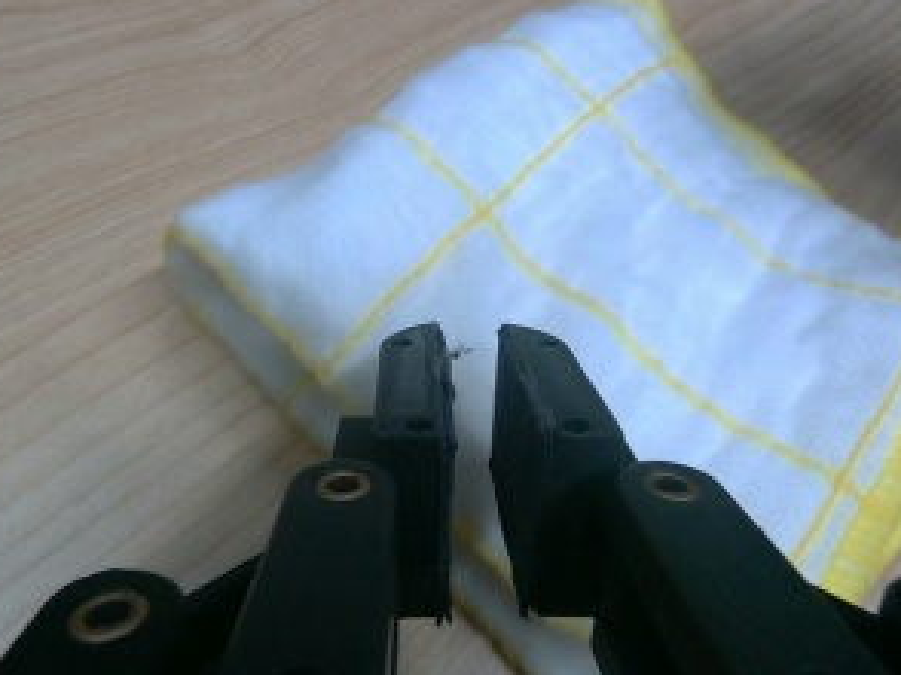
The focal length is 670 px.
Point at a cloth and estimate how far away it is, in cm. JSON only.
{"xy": [551, 197], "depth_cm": 13.3}
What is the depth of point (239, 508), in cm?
11.7
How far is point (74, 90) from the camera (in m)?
0.164
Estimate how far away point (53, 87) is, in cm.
16.3
